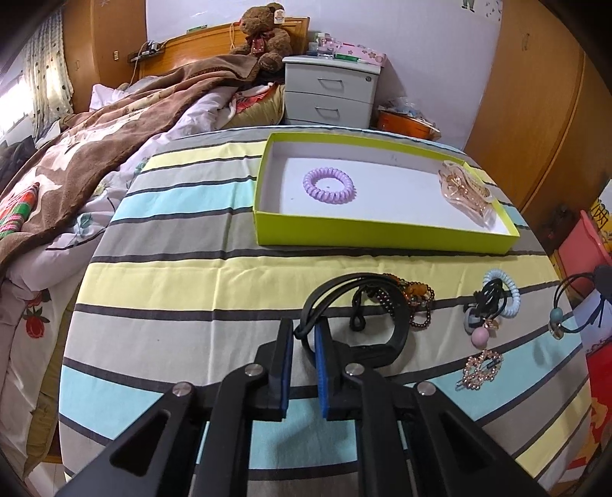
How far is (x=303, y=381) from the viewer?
12.7 cm

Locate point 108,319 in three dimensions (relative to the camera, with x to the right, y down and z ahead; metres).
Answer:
(-0.154, 0.044, 0.135)

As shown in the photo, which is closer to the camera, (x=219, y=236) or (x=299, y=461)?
(x=299, y=461)

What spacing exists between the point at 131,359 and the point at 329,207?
0.682 ft

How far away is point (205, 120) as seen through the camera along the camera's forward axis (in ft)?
1.726

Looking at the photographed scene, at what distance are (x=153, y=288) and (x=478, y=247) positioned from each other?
29.5cm

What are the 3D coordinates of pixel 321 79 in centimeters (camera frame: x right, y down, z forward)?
(7.6, -75.2, 74.7)

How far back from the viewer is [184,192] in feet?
0.736

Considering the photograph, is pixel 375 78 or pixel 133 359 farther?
pixel 375 78

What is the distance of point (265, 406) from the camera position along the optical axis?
0.065 m

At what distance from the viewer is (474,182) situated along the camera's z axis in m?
0.224

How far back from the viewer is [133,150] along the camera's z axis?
15.84 inches

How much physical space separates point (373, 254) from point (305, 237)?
59mm

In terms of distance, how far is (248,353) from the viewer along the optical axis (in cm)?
13.5

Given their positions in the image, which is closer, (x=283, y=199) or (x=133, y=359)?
(x=133, y=359)

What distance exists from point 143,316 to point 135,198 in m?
0.161

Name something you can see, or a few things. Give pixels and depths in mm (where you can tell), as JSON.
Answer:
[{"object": "pink-bead tie", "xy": [480, 337]}, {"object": "yellow-green box", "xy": [383, 234], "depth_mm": 173}, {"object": "nightstand", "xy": [329, 95], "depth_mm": 799}, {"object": "purple coil tie", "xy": [329, 186]}, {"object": "black headband", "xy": [400, 325], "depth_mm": 130}, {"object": "rhinestone clip", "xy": [480, 369], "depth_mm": 127}]

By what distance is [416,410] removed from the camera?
0.057 m
